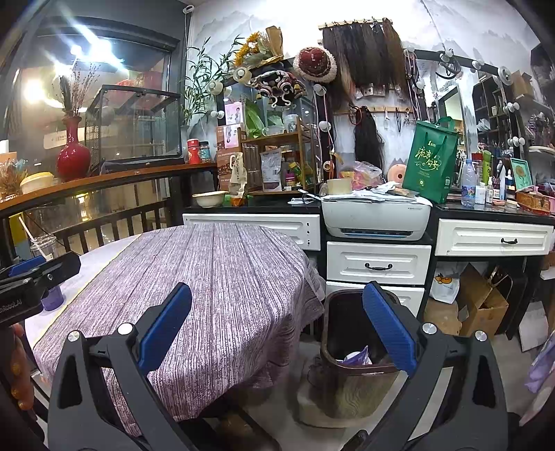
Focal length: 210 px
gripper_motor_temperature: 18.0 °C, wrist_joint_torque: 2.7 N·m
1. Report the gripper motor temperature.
The gripper motor temperature is 18.0 °C.
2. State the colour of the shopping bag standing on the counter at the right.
The bag is green.
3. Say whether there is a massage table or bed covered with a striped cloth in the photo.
Yes, there is.
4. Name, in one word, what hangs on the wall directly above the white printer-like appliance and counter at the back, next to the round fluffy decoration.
Hair
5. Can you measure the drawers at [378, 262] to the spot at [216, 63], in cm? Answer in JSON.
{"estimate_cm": 163.8}
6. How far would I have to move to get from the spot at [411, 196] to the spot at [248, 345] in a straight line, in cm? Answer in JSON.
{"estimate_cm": 75.3}
